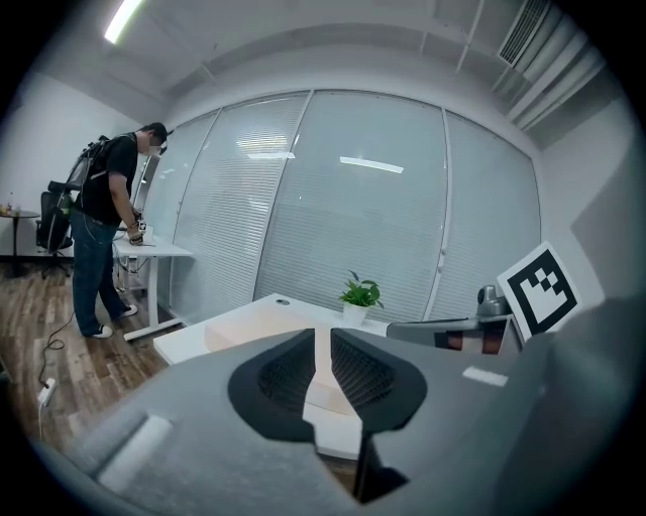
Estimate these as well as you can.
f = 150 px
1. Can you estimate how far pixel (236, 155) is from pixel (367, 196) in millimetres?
approx. 1122 millimeters
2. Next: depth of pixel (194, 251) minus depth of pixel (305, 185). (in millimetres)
approx. 177 millimeters
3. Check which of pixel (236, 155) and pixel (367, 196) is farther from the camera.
pixel (236, 155)
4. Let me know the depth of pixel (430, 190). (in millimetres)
approx. 787 millimeters
